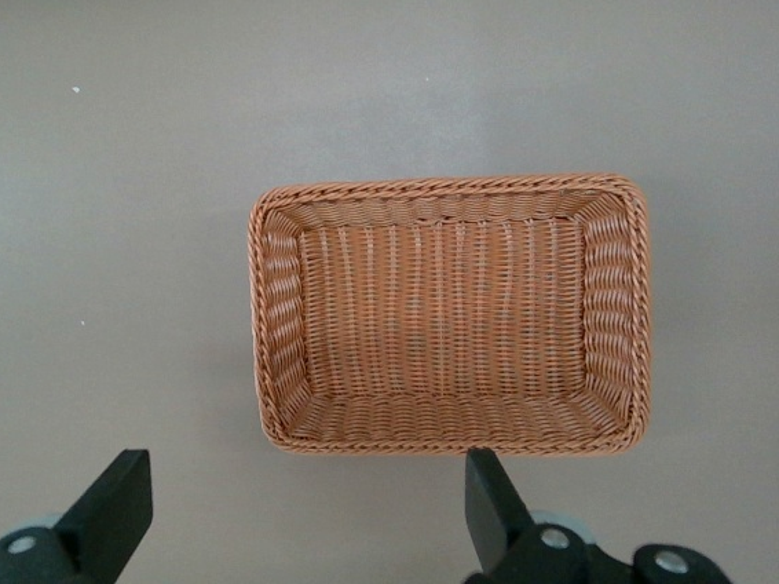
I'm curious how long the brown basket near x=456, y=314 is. ~0.338m
